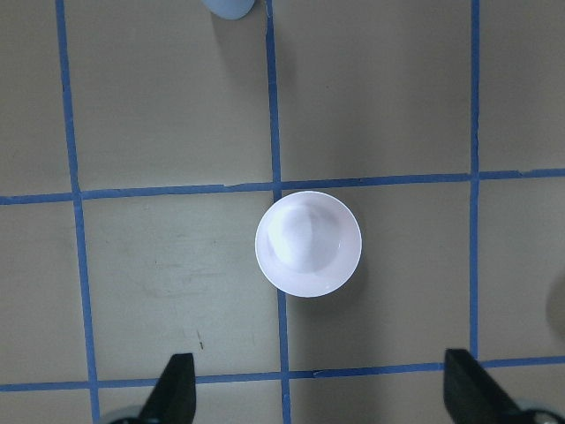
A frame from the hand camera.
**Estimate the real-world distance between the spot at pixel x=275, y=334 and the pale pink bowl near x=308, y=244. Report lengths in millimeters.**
121 mm

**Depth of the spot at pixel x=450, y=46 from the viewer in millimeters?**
481 mm

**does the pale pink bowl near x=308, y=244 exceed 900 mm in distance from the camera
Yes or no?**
No

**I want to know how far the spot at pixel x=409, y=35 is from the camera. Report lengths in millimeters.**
479 mm

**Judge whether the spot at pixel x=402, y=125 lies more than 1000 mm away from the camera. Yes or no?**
No

